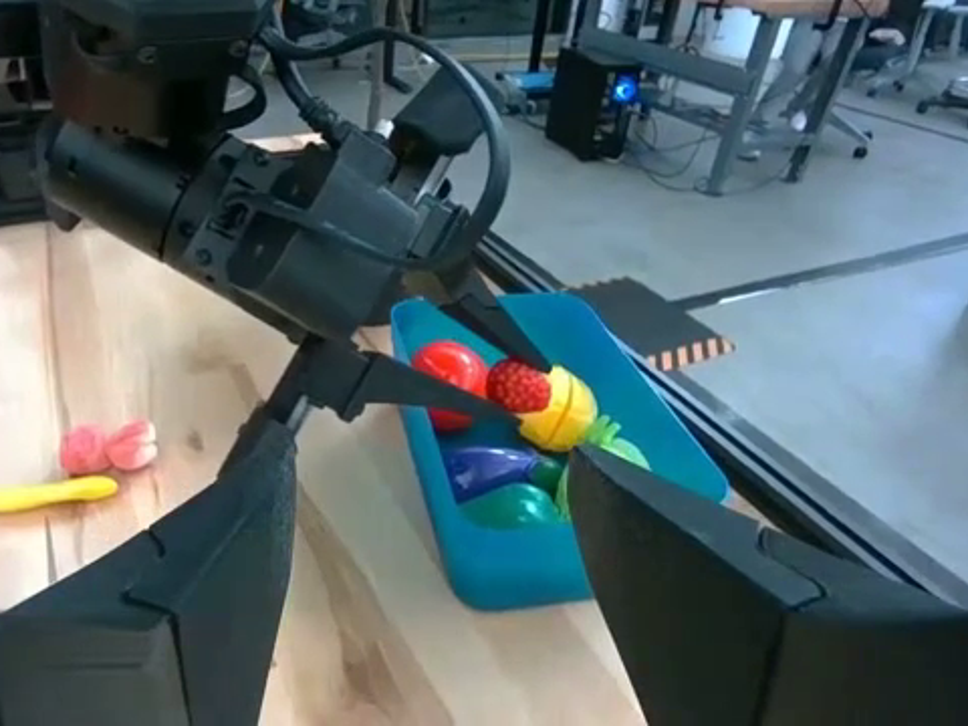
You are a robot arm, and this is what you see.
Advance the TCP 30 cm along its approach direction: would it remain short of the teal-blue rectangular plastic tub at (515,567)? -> No
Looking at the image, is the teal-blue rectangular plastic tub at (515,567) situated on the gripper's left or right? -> Right
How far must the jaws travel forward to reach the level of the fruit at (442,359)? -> 27.0 cm
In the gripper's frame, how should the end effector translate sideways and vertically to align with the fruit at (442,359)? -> Right by 2.2 cm; down by 8.1 cm
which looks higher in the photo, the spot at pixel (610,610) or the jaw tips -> The jaw tips
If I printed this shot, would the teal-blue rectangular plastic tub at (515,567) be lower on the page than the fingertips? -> Yes
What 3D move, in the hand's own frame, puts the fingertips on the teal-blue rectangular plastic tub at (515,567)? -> Right by 4.5 cm; down by 12.8 cm; forward by 13.8 cm
